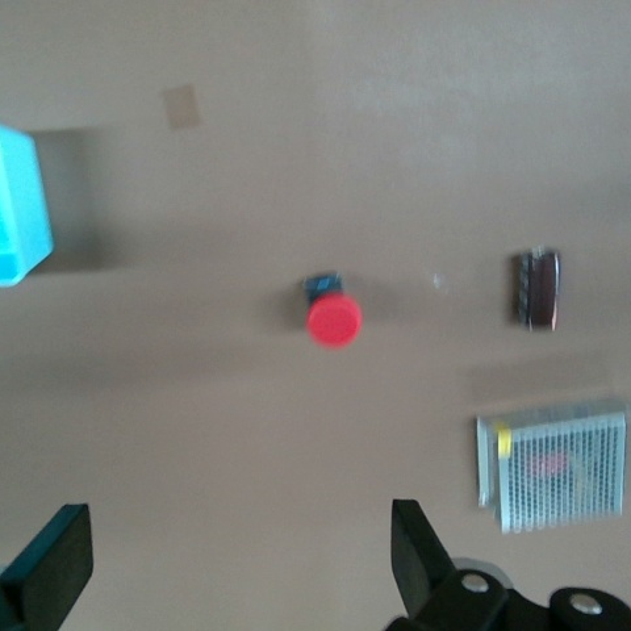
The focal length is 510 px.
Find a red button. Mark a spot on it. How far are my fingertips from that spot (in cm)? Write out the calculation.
Where the fingertips would meet: at (244, 513), depth ≈ 16.4 cm
Red button: at (334, 316), depth ≈ 35.2 cm
Forward = object depth - fingertip depth = 35.2 - 16.4 = 18.8 cm
Right of the fingertips ≈ 5.1 cm
Down from the fingertips ≈ -6.6 cm
Straight-line distance = √(forward² + right² + down²) = √(18.8² + 5.1² + (-6.6)²) = 20.6 cm
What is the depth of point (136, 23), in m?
0.364
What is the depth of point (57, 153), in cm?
39.0
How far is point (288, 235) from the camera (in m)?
0.412
